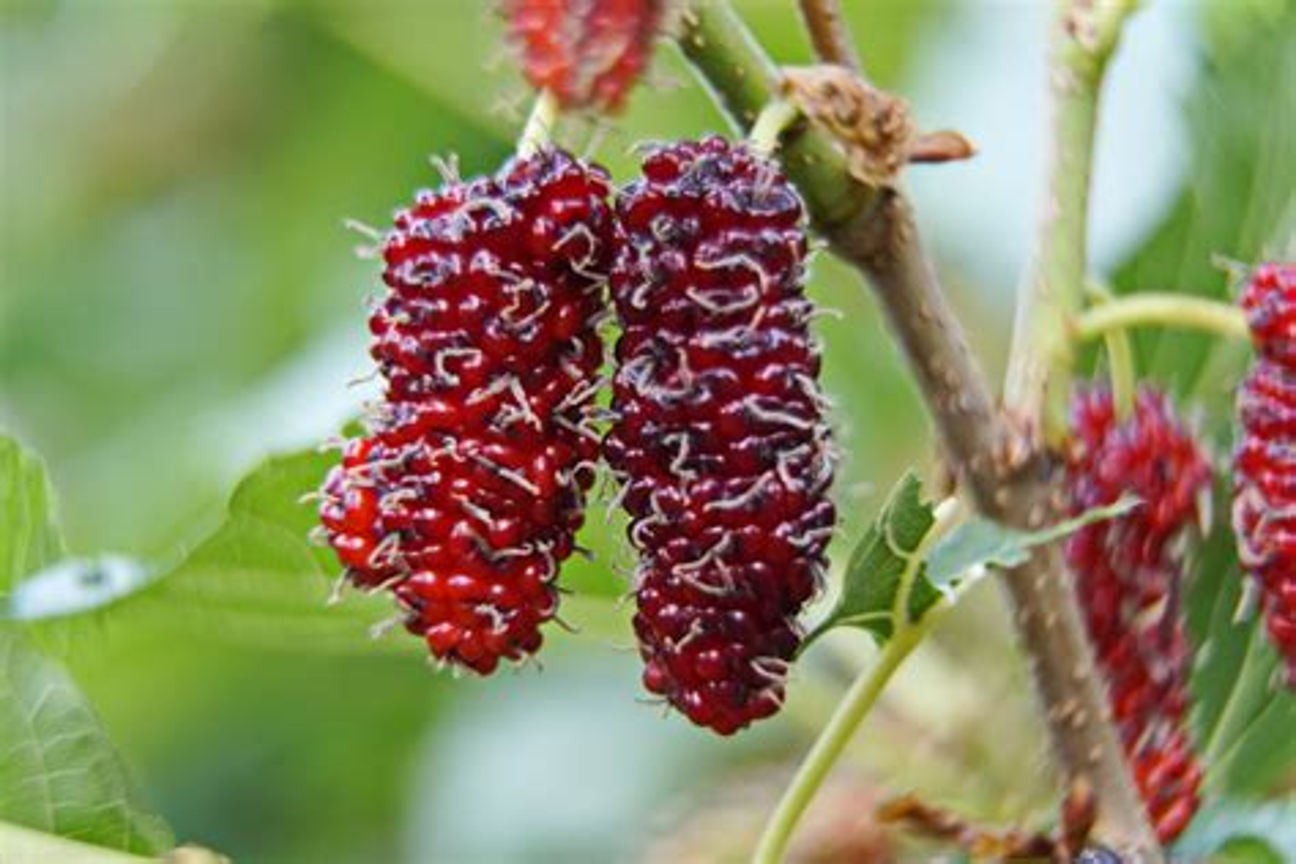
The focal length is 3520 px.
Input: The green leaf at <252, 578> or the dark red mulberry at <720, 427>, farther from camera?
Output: The green leaf
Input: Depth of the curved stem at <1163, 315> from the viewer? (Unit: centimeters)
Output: 21.0 centimeters
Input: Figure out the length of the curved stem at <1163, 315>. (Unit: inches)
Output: 0.4 inches
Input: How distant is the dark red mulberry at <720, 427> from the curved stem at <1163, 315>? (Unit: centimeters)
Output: 3.7 centimeters
